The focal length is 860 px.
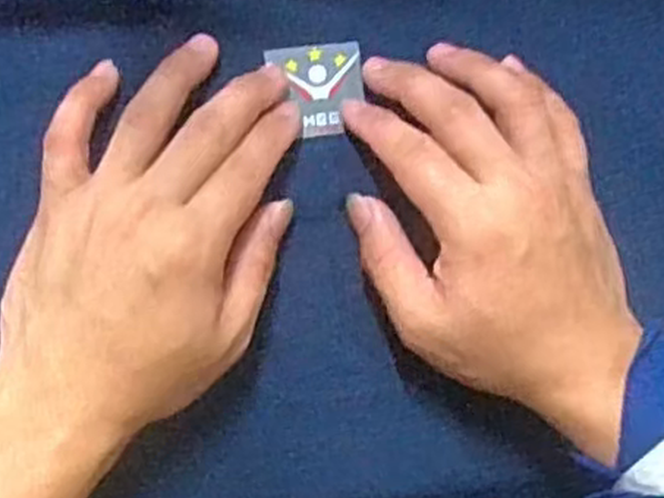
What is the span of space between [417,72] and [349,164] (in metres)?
0.049

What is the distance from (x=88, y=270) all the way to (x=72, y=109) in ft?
0.232

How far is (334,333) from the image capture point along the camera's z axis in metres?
0.374

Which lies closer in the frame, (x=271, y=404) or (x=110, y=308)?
(x=110, y=308)

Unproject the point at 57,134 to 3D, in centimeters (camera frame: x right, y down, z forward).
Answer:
(-10.9, -4.6, 33.8)

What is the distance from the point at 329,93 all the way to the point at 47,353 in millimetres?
161

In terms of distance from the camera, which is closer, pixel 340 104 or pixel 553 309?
pixel 553 309

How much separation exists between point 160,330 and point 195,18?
138mm

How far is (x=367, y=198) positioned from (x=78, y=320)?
127 mm

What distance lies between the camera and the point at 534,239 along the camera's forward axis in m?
0.325

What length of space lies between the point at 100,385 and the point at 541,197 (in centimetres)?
18.2

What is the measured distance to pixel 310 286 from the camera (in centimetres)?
37.2

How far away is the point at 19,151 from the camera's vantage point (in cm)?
35.3

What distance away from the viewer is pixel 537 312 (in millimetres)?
328

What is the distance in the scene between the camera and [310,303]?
0.372 meters

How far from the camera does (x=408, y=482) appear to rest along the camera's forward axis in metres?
0.376

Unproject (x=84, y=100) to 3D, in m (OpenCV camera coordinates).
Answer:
(-0.100, -0.060, 0.345)

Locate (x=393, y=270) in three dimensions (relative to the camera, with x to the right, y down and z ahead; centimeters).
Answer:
(2.5, 0.9, 34.9)

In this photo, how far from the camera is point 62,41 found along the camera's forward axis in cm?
35.2

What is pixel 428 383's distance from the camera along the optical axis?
0.376m
